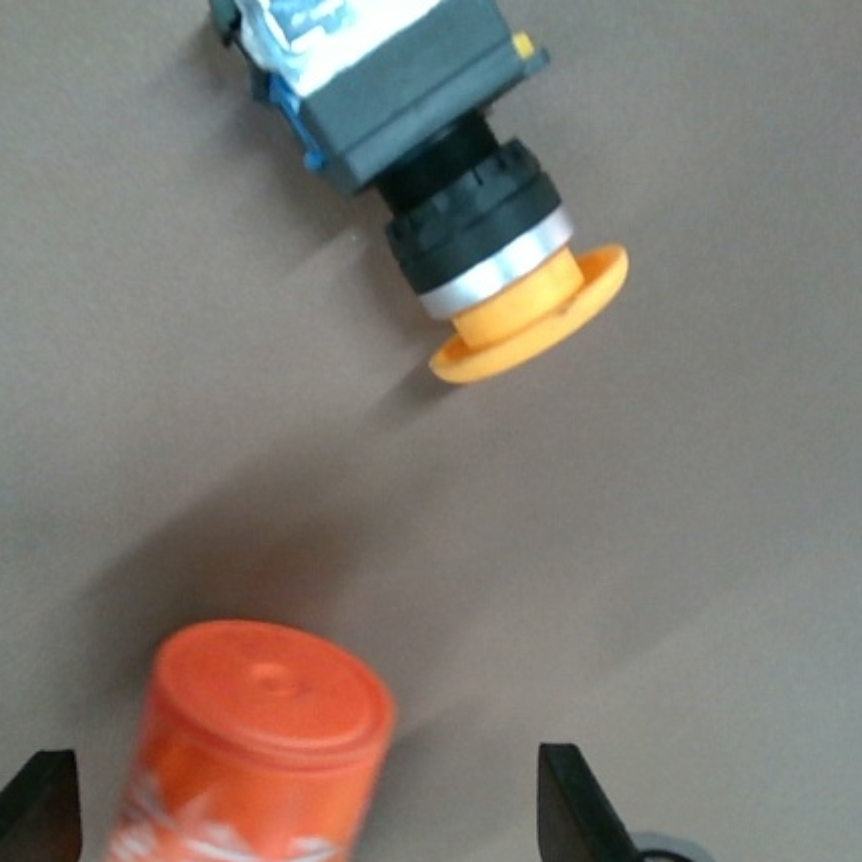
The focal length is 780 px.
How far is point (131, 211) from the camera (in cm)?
14.0
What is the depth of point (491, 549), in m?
0.172
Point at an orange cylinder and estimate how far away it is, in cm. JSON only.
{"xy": [264, 742], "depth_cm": 12.4}
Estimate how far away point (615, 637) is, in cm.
18.4
